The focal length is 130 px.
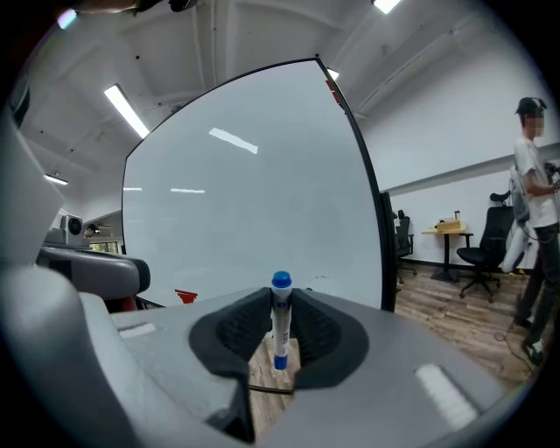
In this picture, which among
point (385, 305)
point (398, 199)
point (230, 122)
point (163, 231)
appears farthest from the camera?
point (398, 199)

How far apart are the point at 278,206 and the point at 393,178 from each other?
2.791 meters

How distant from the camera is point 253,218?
33.8 cm

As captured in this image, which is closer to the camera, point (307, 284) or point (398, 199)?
point (307, 284)

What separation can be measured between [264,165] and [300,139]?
120 mm

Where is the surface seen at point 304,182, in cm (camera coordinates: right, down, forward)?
(6.0, -9.8, 31.6)

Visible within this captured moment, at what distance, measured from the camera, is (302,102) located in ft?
1.028

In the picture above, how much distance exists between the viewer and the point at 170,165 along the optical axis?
1.302 feet

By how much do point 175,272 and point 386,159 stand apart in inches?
126.71

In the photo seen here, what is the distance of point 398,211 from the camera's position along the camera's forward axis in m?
1.964

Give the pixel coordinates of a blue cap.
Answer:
(281, 279)

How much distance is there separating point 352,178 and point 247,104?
15.84 inches

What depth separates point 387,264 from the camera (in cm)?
27.7

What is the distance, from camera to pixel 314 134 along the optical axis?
1.017ft

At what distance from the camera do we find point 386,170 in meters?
2.063

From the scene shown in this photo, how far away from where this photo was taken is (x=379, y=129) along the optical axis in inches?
75.48

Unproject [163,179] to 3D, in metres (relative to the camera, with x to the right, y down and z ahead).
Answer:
(-0.460, -0.166, 0.404)
